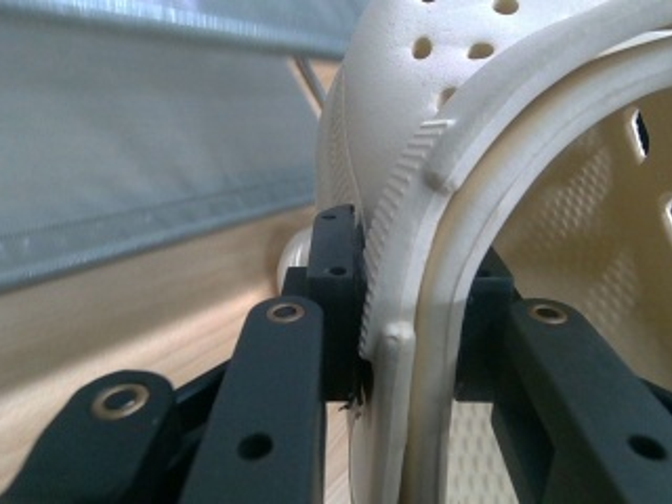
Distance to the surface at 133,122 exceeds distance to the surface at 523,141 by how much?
27.5 cm
